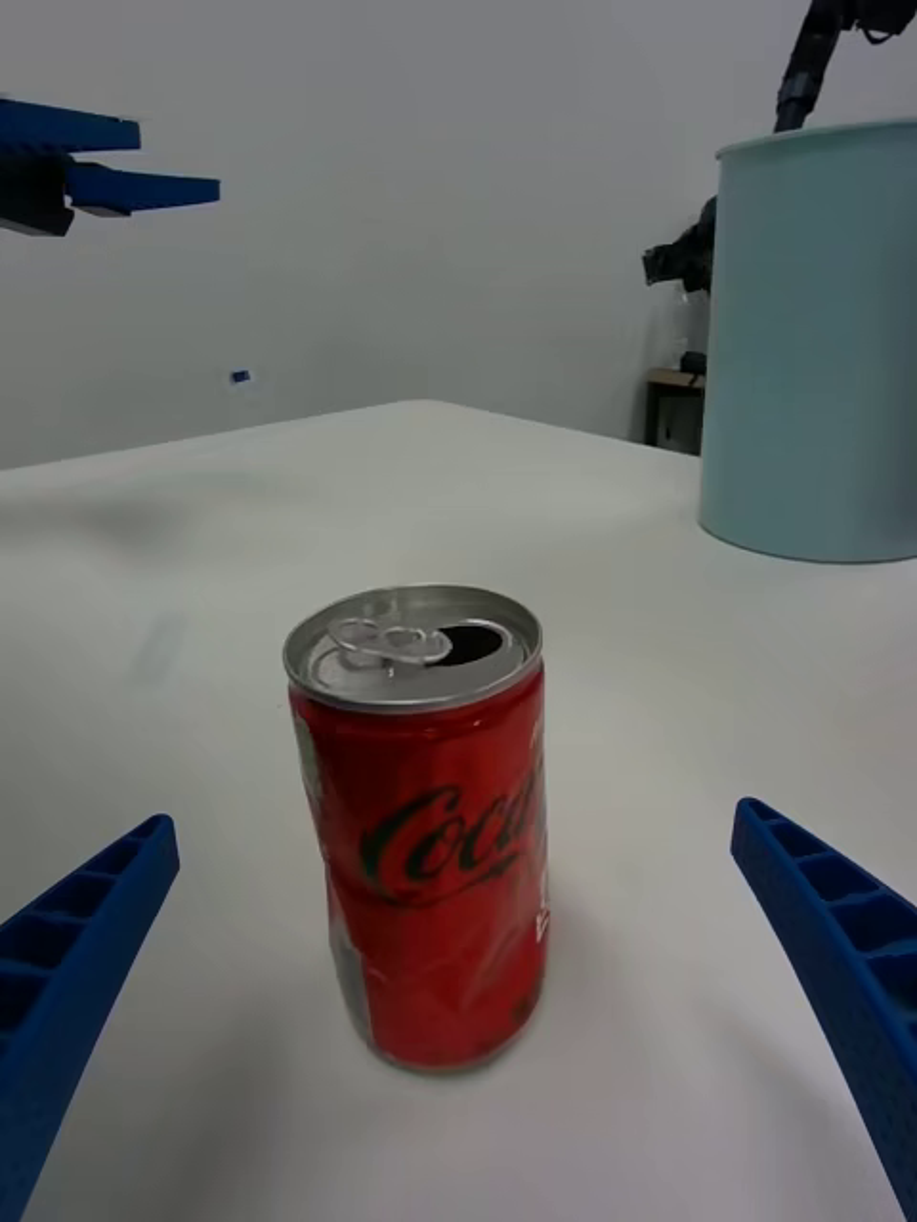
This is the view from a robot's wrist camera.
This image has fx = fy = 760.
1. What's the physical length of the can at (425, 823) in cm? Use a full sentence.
The longest measurement of the can at (425, 823) is around 11.1 centimetres.
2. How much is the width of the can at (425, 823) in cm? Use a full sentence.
The span of the can at (425, 823) from edge to edge is 5.0 centimetres.
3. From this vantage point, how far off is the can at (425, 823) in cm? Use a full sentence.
The distance from the camera to the can at (425, 823) comes out to 13.9 centimetres.
